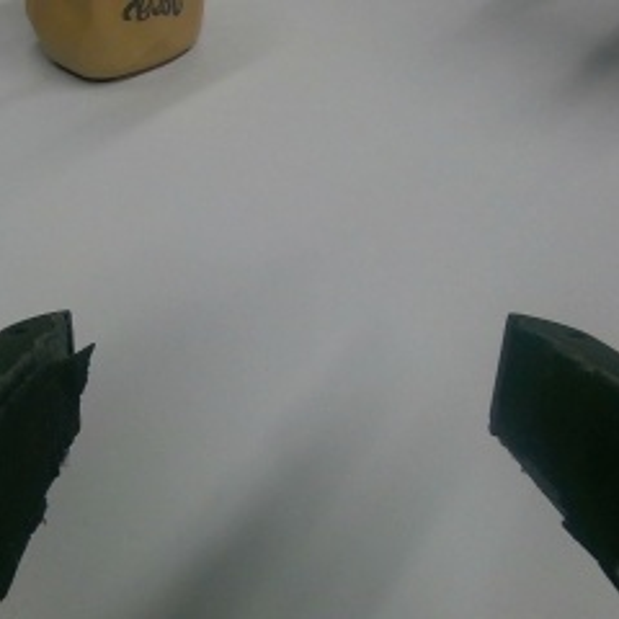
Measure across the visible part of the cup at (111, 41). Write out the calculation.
Physical span ≈ 7.5 cm
Endpoints: (39, 41), (194, 41)
Apparent span = 194 − 39 = 155 px
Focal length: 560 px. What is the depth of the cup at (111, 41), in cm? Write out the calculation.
Depth = focal length × physical span ÷ apparent span = 560 × 7.5 ÷ 155 = 27.1 cm
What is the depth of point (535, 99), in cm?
29.7
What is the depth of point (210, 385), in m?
0.181
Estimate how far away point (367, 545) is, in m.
0.157
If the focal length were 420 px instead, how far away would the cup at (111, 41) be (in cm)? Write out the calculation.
Depth = focal length × physical span ÷ apparent span = 420 × 7.5 ÷ 155 = 20.3 cm
